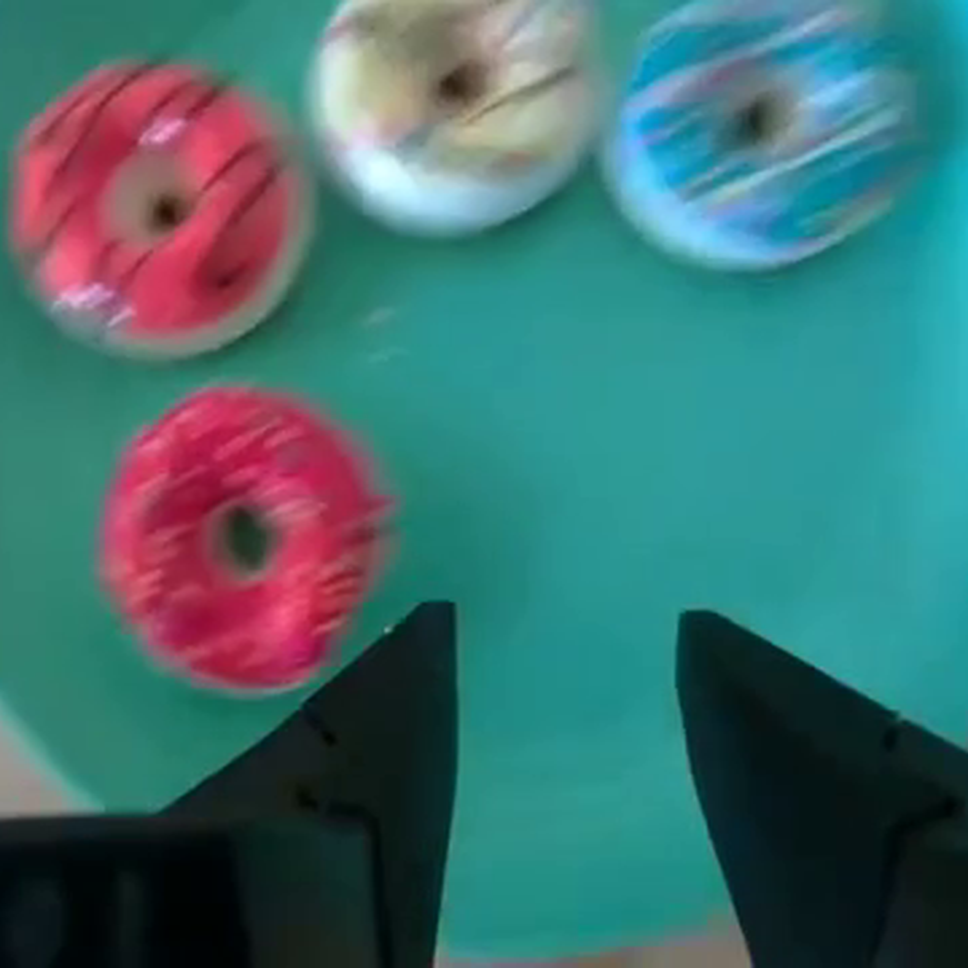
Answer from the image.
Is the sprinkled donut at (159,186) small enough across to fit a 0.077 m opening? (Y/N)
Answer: Y.
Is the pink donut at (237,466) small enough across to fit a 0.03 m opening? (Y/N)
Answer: N.
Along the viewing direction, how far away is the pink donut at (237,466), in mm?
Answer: 137 mm.
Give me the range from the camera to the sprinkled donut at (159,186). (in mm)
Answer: 143 mm.
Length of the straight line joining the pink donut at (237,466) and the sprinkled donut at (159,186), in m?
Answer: 0.049 m.
